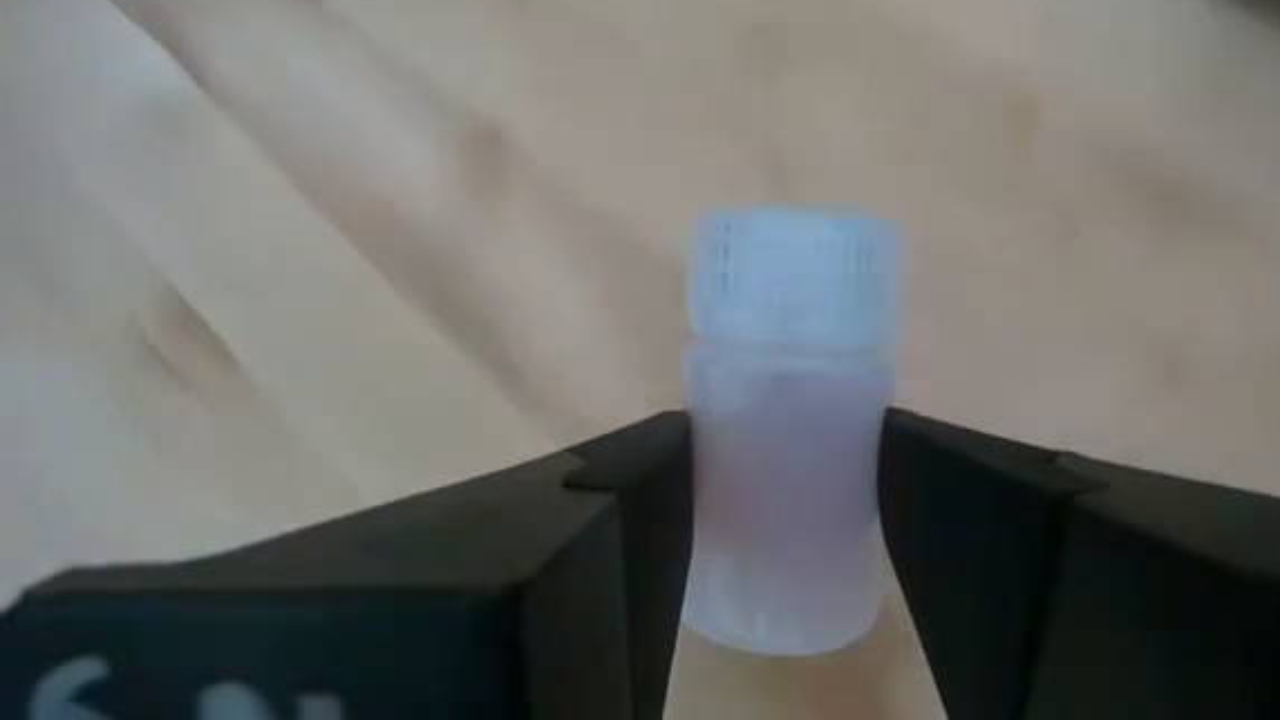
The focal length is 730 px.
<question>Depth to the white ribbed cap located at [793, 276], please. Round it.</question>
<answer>9cm</answer>
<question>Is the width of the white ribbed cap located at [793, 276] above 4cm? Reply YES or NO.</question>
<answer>NO</answer>
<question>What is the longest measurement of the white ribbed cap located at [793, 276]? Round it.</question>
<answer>3cm</answer>
